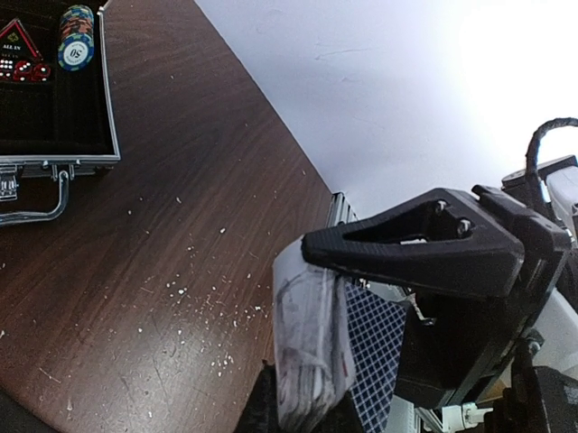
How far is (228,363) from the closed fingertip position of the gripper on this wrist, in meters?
0.23

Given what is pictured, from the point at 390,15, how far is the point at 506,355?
642mm

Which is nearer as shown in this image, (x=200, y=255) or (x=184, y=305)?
(x=184, y=305)

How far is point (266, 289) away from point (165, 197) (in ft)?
0.57

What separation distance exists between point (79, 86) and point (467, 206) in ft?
1.09

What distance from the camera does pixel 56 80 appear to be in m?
0.20

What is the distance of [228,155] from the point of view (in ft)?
1.39

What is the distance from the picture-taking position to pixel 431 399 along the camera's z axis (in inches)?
4.57

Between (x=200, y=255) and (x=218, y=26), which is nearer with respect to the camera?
(x=200, y=255)

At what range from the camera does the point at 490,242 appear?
9.0cm

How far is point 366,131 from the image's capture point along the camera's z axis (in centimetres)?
66.2

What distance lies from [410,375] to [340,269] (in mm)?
64

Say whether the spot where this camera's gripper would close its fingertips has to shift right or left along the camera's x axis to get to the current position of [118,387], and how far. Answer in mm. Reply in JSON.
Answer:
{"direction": "left", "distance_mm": 140}

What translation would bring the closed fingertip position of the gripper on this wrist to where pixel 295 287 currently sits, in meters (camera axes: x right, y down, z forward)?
(-0.002, -0.032, 0.007)

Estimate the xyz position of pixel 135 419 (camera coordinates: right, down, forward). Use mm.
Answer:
(-128, 153, 182)

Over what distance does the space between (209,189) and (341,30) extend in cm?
45.6

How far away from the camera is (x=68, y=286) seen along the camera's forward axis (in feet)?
0.60

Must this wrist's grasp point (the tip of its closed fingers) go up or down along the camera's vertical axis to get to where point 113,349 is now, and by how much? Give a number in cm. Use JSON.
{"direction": "down", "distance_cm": 4.5}

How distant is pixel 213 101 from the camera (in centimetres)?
44.0

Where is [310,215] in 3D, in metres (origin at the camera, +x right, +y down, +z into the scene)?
(0.024, -0.020, 0.580)

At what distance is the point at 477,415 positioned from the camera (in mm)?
745

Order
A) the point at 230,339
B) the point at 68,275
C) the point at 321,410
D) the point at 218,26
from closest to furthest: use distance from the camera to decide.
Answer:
the point at 321,410 → the point at 68,275 → the point at 230,339 → the point at 218,26

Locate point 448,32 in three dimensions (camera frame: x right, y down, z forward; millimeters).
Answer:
(317, -406, 498)

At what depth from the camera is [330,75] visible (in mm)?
604

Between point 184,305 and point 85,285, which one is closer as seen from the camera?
point 85,285

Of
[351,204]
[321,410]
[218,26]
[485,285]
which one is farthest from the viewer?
[351,204]

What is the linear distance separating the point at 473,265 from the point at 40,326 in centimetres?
25.5
